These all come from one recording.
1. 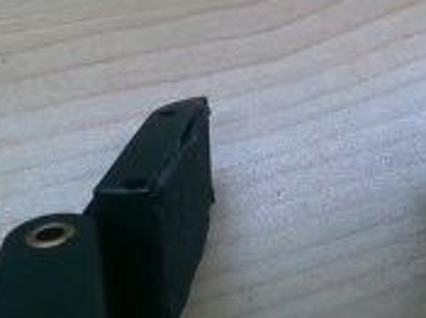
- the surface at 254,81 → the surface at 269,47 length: 1.1 cm
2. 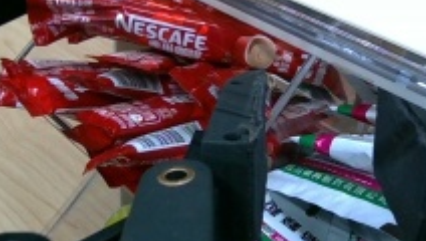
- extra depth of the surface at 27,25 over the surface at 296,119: 44.9 cm
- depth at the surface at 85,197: 42.2 cm
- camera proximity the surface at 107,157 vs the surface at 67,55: The surface at 107,157
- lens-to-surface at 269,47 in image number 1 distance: 12.9 cm
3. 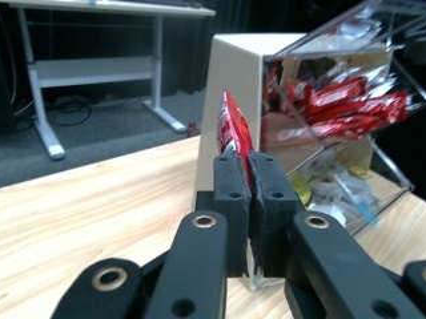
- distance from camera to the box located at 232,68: 26.0 cm
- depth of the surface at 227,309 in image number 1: 10.5 cm
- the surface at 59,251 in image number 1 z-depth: 6.8 cm
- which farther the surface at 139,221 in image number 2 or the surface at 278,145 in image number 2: The surface at 278,145 in image number 2
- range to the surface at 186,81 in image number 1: 12.8 cm
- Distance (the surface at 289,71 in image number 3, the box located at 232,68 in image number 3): 5.7 cm
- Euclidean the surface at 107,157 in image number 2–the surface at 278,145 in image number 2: 6.3 cm
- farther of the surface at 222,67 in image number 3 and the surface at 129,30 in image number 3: The surface at 129,30 in image number 3
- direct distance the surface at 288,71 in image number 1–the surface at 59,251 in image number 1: 7.6 cm
